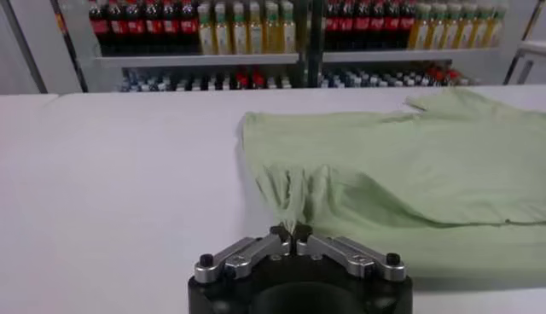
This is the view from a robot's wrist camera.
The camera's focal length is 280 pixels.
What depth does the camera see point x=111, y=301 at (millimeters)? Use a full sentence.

As far as I can tell, point x=111, y=301 is 222 millimetres from the camera.

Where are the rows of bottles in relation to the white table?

The bottles stand on shelves behind the white table.

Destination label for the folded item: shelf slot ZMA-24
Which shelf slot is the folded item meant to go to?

The folded item is meant to go to shelf slot ZMA-24.

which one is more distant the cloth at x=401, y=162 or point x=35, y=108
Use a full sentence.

Ranking the cloth at x=401, y=162 and point x=35, y=108 by depth, the farther comes out as point x=35, y=108.

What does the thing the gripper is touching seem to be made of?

Soft woven fabric

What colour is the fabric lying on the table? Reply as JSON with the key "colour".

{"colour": "light green"}

